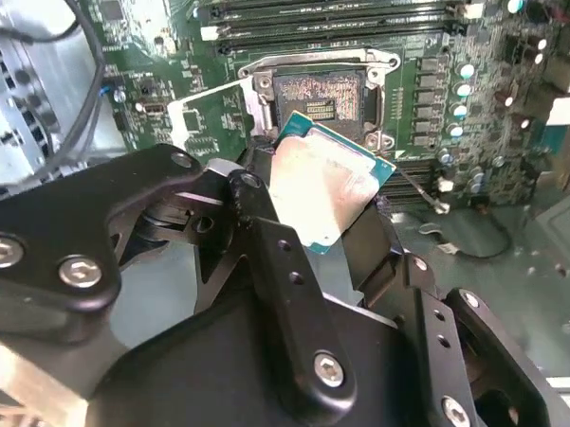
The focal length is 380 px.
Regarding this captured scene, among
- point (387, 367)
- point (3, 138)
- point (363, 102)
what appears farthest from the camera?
point (363, 102)

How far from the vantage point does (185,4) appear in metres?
0.219

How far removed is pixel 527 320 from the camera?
0.215 m

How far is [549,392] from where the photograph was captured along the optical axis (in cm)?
8.7

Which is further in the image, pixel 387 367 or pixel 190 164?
pixel 190 164

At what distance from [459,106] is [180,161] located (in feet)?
0.680

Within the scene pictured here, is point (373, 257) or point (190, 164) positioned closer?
point (190, 164)

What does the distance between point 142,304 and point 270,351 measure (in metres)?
0.210

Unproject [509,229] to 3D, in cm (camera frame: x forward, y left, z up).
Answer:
(27.1, -16.4, -1.2)

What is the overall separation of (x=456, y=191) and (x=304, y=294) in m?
0.253

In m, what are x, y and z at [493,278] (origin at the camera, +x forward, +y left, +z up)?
(0.242, -0.136, -0.043)

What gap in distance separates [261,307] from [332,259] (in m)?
0.199

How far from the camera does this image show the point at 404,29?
22.2 cm

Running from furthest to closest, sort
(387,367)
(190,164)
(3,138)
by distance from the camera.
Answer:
(3,138) → (190,164) → (387,367)

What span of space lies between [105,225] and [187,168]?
34 millimetres

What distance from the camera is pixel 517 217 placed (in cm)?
28.3

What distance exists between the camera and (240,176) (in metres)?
0.112

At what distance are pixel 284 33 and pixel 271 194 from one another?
12.9 centimetres

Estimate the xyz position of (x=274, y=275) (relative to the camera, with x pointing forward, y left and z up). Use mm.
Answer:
(75, 2, -12)

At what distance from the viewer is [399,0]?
0.212 meters

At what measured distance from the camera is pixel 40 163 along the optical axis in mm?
201

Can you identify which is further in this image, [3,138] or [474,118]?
[474,118]

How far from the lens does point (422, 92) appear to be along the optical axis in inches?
9.44
